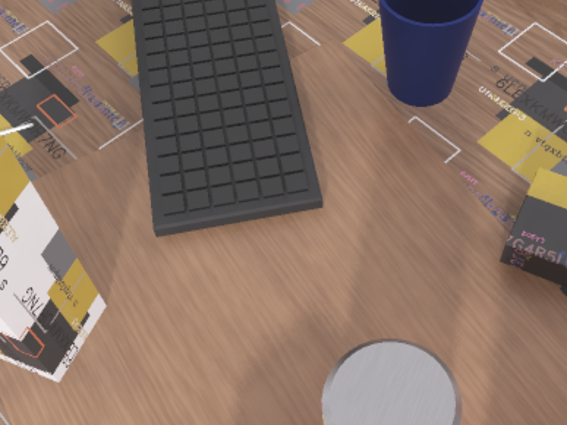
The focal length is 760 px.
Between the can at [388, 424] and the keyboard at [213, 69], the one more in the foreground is the can.
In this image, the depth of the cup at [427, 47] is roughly 57.4 cm.
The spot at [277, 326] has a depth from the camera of 53.8 cm.
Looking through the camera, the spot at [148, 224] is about 59.4 cm away.
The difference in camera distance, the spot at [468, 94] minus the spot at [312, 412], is 14.7 cm.
